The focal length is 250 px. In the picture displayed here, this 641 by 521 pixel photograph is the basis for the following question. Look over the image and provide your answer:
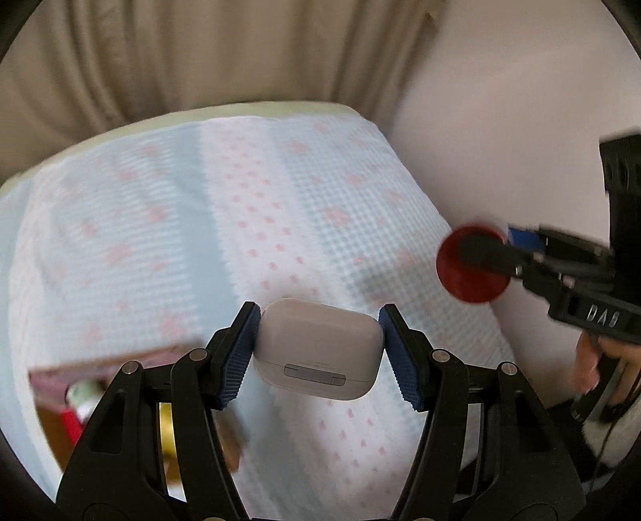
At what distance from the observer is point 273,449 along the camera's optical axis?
0.287m

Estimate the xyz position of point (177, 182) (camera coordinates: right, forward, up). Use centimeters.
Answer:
(-31.1, 46.4, 15.0)

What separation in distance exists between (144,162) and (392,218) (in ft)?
2.052

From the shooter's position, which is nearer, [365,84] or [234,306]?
[234,306]

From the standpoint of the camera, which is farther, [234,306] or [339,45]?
[339,45]

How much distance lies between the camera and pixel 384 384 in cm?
37.9

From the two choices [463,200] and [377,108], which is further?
[377,108]

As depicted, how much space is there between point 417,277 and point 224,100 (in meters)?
0.696

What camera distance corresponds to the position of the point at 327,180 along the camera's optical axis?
0.567 meters

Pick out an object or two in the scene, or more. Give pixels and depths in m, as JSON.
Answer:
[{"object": "white rounded earbud case", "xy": [319, 349], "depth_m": 0.102}]

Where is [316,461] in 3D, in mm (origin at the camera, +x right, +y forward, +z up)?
(-5, 288, -338)

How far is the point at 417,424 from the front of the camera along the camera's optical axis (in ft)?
1.139

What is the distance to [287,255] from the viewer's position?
455 millimetres

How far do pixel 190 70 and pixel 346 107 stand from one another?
1.771 feet

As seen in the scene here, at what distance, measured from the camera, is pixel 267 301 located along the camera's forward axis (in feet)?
1.333

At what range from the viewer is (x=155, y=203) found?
0.427m

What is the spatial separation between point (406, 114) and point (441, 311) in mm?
757

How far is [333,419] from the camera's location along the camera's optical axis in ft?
1.092
